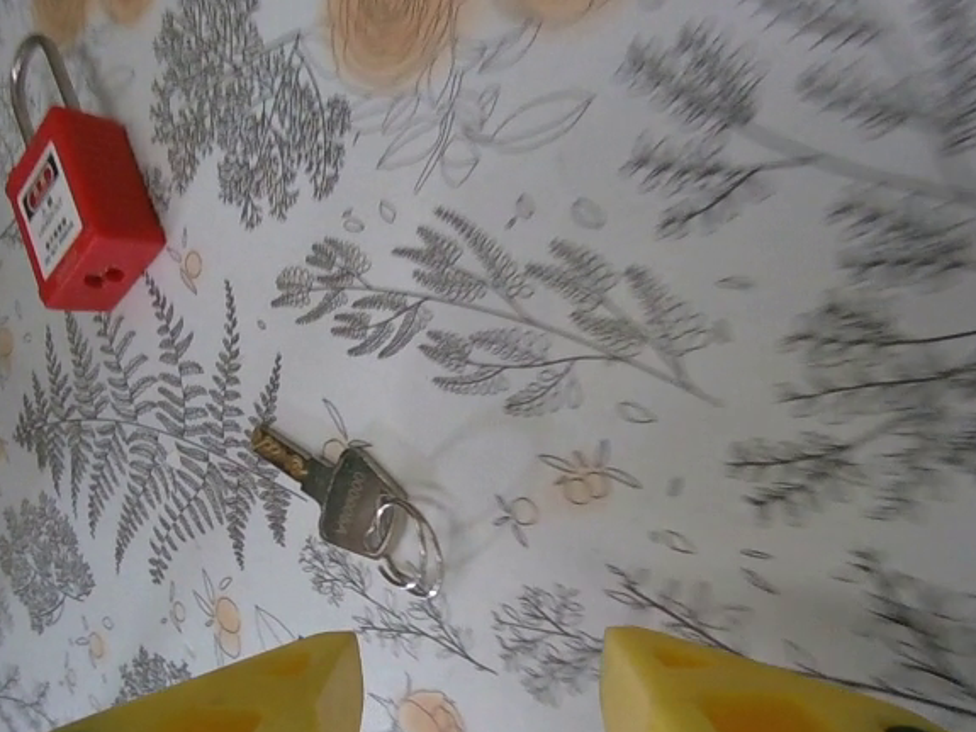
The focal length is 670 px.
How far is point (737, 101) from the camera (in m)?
0.10
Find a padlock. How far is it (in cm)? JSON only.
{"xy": [82, 204], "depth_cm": 17.9}
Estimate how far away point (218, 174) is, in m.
0.18
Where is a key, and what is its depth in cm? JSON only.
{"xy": [350, 488], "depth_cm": 15.4}
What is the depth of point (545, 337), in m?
0.13
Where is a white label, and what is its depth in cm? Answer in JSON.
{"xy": [48, 204], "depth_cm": 18.9}
